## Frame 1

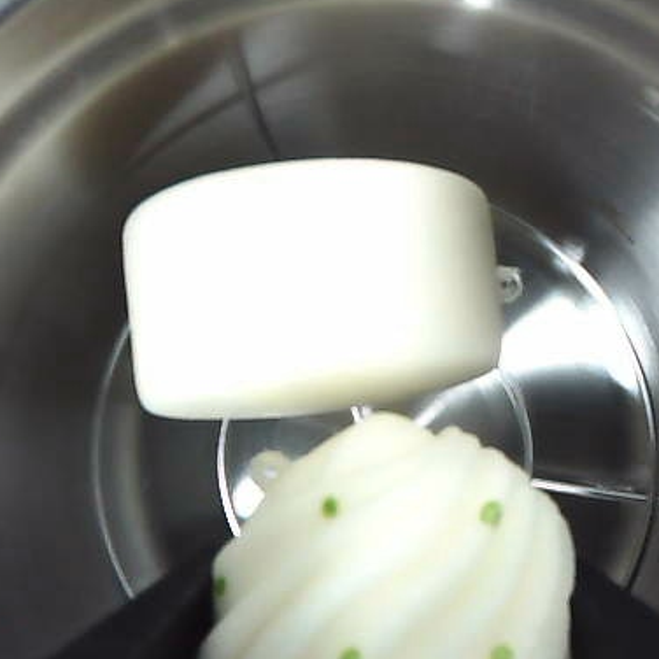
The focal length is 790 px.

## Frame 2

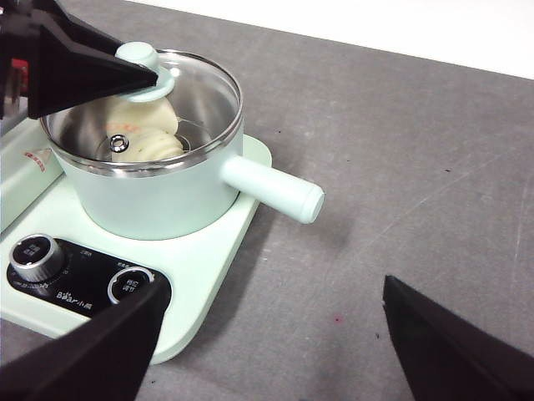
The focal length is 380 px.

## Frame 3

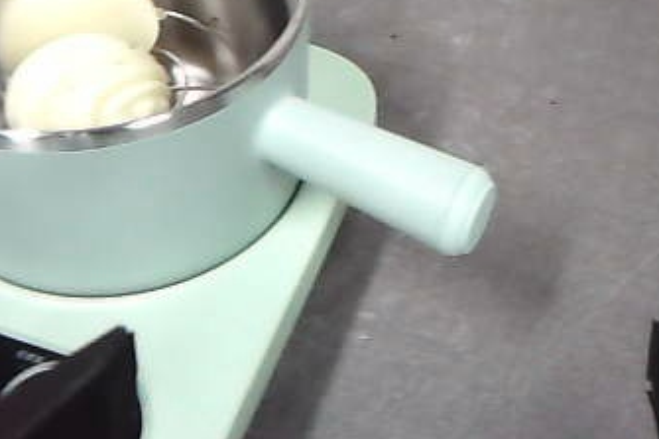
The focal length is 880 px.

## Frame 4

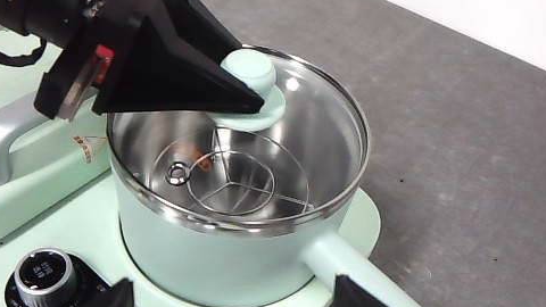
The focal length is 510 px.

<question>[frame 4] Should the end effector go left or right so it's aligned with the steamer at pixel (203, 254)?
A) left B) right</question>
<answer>A</answer>
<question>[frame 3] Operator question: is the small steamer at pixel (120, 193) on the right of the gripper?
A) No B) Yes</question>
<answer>A</answer>
